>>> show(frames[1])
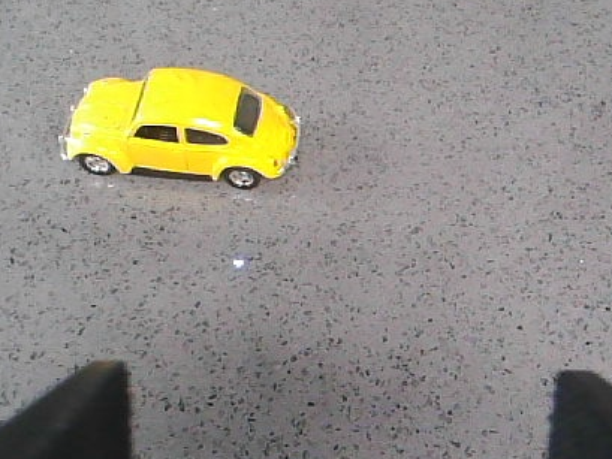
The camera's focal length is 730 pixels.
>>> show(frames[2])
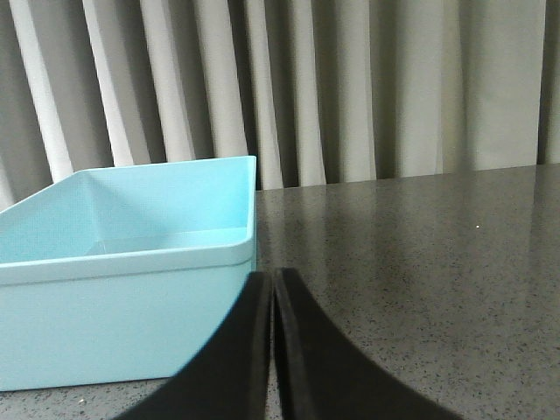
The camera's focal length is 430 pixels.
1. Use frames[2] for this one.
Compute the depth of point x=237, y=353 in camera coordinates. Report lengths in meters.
0.074
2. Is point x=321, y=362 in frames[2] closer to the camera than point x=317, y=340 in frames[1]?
yes
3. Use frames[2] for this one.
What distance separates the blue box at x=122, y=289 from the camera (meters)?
0.284
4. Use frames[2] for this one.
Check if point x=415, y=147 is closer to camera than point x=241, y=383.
no
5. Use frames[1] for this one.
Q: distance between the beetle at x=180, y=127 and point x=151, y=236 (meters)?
0.051
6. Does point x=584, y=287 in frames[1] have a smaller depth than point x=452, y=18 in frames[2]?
yes
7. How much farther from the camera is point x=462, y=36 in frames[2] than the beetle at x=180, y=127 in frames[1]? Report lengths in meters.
0.410
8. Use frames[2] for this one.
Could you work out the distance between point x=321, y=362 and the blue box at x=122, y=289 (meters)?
0.242
